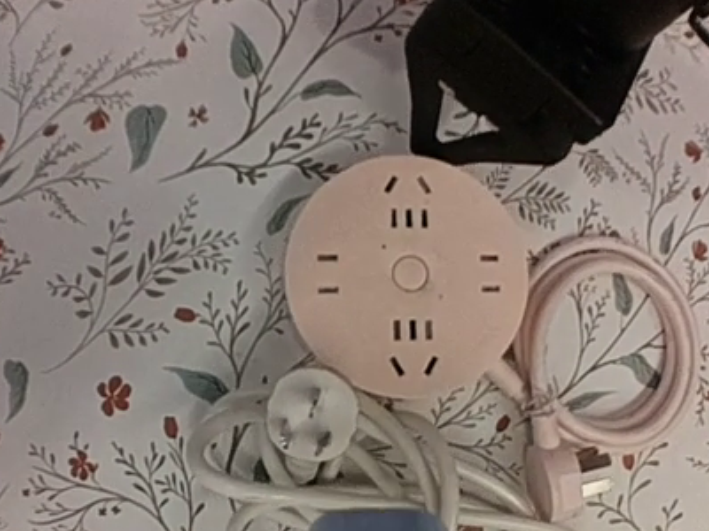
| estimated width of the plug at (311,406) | 1.3 in |
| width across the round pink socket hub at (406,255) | 3.9 in |
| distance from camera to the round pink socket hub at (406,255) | 9.4 in |
